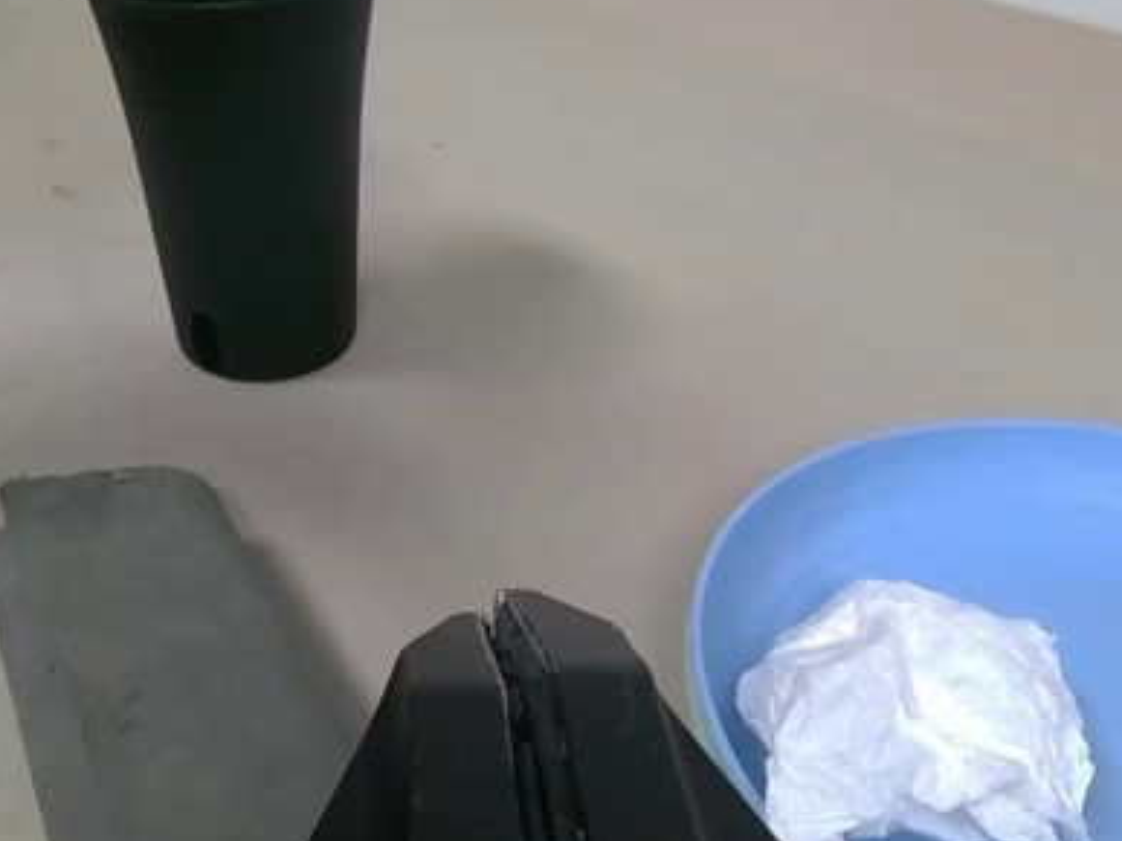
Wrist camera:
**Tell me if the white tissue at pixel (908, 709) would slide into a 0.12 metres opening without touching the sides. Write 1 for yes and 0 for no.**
1

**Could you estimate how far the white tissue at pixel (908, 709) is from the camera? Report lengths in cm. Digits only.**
20.0

